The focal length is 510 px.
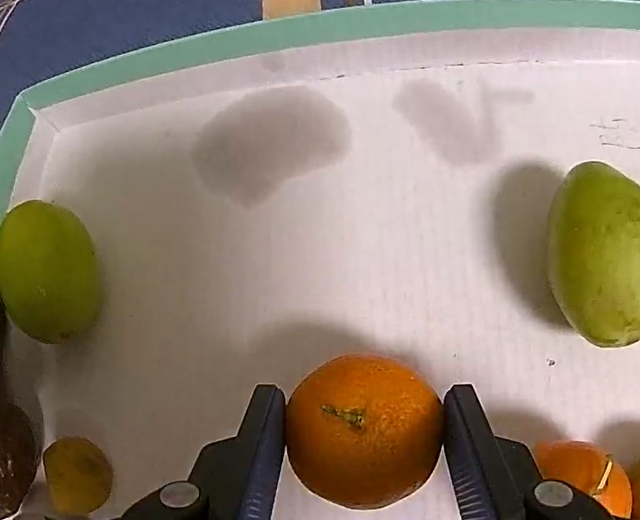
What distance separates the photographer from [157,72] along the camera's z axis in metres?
0.191

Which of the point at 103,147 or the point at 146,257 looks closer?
the point at 146,257

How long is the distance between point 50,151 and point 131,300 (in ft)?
0.315

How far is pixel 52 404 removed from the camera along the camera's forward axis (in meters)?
0.166

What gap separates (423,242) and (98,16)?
222mm

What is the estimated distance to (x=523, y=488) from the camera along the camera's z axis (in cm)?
7.5

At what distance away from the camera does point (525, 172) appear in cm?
16.1

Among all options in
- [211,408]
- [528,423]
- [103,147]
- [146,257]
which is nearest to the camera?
[528,423]

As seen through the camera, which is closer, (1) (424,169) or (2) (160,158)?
(1) (424,169)

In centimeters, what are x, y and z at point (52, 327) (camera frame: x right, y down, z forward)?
(-8.9, 2.2, 15.1)

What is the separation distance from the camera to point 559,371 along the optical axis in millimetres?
136

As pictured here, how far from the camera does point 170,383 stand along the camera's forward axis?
0.524 ft

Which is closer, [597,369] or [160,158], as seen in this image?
[597,369]

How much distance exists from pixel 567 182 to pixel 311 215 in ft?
0.272

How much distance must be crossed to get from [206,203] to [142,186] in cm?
3.2

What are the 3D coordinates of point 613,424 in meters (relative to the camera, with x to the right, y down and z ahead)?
(0.085, 0.049, 0.126)

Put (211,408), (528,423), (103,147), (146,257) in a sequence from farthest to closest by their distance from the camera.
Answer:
(103,147)
(146,257)
(211,408)
(528,423)

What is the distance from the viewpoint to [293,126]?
0.187 meters

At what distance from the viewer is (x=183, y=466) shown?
0.149 metres

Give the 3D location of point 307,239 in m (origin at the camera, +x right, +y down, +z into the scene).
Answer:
(-0.004, -0.007, 0.168)

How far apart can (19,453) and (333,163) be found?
14.8cm

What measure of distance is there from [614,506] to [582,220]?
0.238ft

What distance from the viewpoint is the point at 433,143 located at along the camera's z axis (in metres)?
0.172
